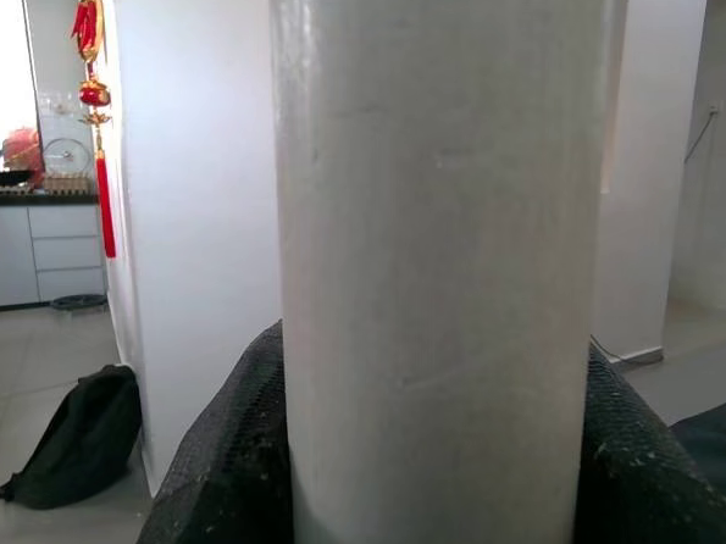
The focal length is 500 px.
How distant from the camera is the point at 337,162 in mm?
54

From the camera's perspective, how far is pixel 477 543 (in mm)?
54

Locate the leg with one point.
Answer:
[438, 264]

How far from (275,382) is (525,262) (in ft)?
0.121

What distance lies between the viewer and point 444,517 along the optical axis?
54 millimetres

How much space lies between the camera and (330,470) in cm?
5.5

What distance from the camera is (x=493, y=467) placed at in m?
0.053

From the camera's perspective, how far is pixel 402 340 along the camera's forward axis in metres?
0.052

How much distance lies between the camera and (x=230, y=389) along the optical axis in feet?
0.227

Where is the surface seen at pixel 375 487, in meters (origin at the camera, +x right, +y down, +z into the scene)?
(0.001, 0.024, 0.054)

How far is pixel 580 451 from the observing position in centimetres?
6.0

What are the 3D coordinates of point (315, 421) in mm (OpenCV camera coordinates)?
(-5, 17, 56)

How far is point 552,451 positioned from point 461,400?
1.3 centimetres

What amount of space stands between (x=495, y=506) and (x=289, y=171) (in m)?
0.044
